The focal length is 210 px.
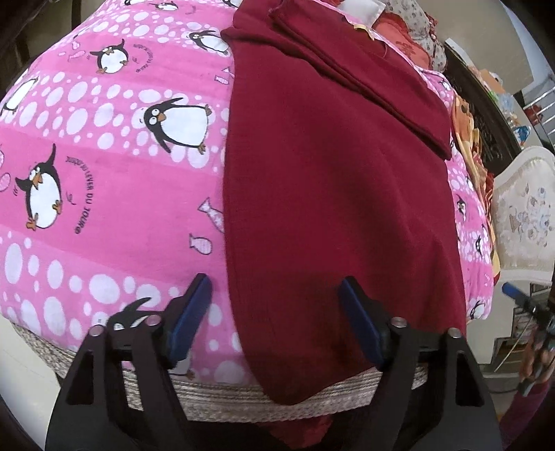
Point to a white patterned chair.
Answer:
(524, 215)

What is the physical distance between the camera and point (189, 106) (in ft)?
0.447

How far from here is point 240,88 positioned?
0.498 feet

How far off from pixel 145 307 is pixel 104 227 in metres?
0.052

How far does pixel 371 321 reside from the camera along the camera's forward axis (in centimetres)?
7.4

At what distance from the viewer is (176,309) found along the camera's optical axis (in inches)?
3.08

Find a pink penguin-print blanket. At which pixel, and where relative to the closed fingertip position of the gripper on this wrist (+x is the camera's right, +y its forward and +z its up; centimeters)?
(104,166), offset (-10.9, -2.9, 7.4)

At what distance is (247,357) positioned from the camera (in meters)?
0.107

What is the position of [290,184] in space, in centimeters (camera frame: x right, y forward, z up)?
(1.0, 13.7, 2.8)

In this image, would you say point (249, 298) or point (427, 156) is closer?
point (249, 298)

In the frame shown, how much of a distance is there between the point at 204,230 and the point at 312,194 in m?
0.073

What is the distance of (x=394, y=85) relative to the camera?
24.0cm

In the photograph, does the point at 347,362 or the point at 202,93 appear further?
the point at 202,93

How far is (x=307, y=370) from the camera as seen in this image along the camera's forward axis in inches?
4.12

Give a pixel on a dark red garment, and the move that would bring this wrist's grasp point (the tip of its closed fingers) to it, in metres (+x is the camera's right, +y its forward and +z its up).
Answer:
(330, 194), offset (0.038, 0.012, 0.057)

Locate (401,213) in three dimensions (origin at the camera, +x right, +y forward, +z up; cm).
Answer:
(8.8, 13.1, 1.0)

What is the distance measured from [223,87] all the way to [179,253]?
142 mm

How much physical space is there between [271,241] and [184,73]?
0.164 meters

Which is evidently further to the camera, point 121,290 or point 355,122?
point 355,122

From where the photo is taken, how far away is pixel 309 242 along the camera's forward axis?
13.0cm
